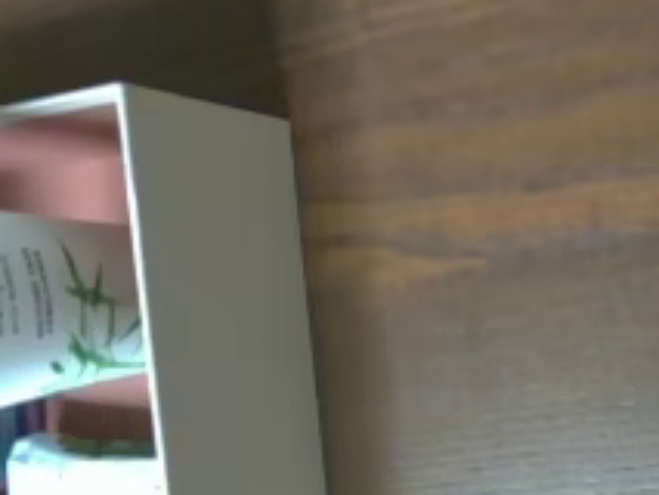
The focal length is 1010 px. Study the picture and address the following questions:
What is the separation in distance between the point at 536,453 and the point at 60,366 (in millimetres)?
148

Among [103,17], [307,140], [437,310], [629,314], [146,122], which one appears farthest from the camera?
[103,17]

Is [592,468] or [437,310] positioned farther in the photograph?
[437,310]

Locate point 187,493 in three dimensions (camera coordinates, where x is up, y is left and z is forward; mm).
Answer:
(-68, 39, 273)

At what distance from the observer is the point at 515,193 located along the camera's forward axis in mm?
318

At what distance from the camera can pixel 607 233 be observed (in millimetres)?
304

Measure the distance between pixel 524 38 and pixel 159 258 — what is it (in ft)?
0.44

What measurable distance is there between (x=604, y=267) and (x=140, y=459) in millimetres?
172

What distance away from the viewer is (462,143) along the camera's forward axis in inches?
12.82

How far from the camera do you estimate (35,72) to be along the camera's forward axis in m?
0.40

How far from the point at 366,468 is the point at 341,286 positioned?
0.06 m

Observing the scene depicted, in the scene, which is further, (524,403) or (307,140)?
(307,140)

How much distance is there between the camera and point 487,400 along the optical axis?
0.32m

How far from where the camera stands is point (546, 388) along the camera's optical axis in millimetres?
313

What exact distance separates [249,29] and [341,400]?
134 mm

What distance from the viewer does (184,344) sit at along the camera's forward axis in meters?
0.28

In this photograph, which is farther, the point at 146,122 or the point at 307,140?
the point at 307,140

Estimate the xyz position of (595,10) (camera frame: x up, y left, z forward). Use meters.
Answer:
(0.072, -0.081, 0.307)

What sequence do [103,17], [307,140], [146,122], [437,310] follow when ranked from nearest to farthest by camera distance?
[146,122]
[437,310]
[307,140]
[103,17]

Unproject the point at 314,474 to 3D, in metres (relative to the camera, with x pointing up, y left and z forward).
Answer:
(-0.078, 0.005, 0.339)

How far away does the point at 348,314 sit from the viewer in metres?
0.34

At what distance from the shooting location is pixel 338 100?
345 mm

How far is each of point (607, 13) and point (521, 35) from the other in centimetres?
2.7
